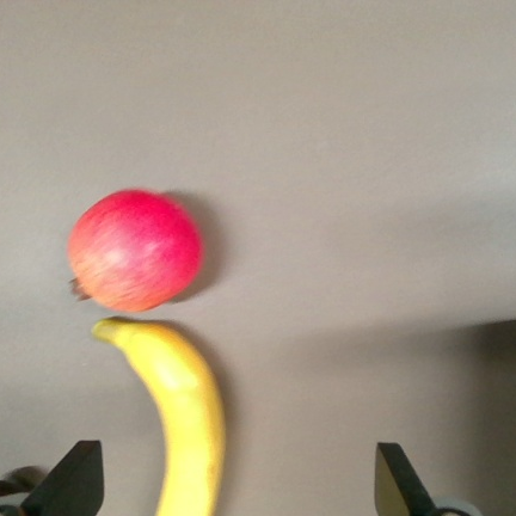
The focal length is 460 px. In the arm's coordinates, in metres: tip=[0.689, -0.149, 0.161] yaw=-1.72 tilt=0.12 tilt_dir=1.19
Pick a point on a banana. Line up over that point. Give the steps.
Banana: pixel (183, 444)
Where the gripper would land: (280, 365)
Offset right in the image ≈ -0.062 m
Offset up in the image ≈ -0.047 m
Image right, in the arm's axes = (cos(yaw), sin(yaw)) = (cos(-1.72), sin(-1.72)) = (-0.149, -0.989)
Image up, in the arm's axes = (-sin(yaw), cos(yaw)) = (0.989, -0.149)
Move = offset right · image right + offset up · image up = -0.062 · (-0.149, -0.989) + (-0.047) · (0.989, -0.149) = (-0.037, 0.068) m
Goal = tip + move = (0.689, -0.149) + (-0.037, 0.068) = (0.652, -0.081) m
Distance to move = √((-0.037)² + 0.068²) = 0.077 m
Lined up already (within 0.02 m)? 0.077 ≥ 0.02, so no
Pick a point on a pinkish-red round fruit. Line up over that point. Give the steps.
Pinkish-red round fruit: pixel (136, 249)
Where the gripper would land: (280, 365)
Offset right in the image ≈ -0.074 m
Offset up in the image ≈ 0.081 m
Image right, in the arm's axes = (cos(yaw), sin(yaw)) = (cos(-1.72), sin(-1.72)) = (-0.149, -0.989)
Image up, in the arm's axes = (-sin(yaw), cos(yaw)) = (0.989, -0.149)
Move = offset right · image right + offset up · image up = -0.074 · (-0.149, -0.989) + 0.081 · (0.989, -0.149) = (0.091, 0.061) m
Goal = tip + move = (0.689, -0.149) + (0.091, 0.061) = (0.780, -0.088) m
Distance to move = √(0.091² + 0.061²) = 0.110 m
Lined up already (within 0.02 m)? 0.110 ≥ 0.02, so no
